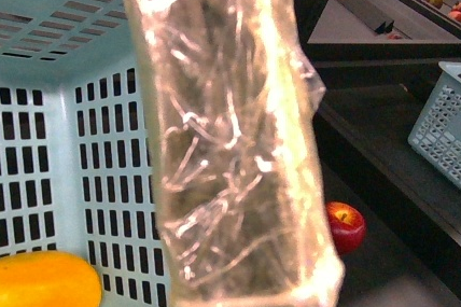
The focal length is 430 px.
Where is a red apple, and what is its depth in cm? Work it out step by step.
Location: (346, 222)
Edges: (342, 202), (353, 250)
Apparent size = sqrt((353 - 342)^2 + (250 - 202)^2) = 49 px
True size ≈ 8.2 cm
Depth = focal length * true size / apparent size = 430 * 8.2 / 49 = 72.0 cm
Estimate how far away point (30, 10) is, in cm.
23.2
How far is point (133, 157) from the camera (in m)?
0.311
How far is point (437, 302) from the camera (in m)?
0.713
